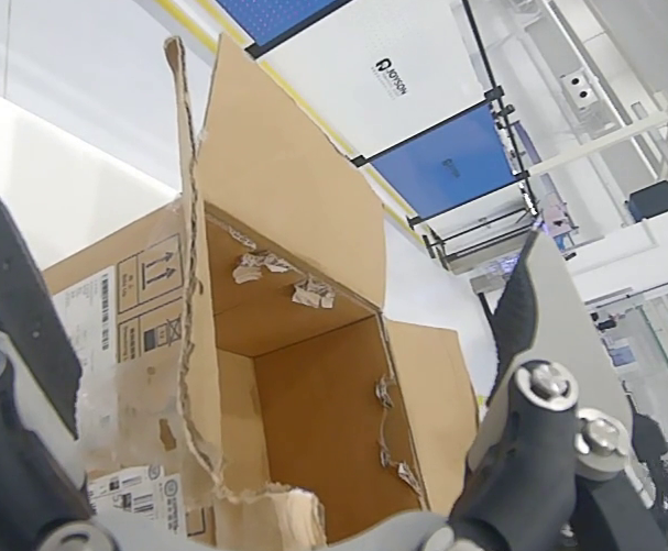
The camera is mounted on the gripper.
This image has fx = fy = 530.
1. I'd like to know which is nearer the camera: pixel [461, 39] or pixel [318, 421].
Pixel [318, 421], it seems.
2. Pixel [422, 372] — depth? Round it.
It's roughly 0.6 m from the lens.
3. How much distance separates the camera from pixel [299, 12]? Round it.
The depth is 2.4 m.
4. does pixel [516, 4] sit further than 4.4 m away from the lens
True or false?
true
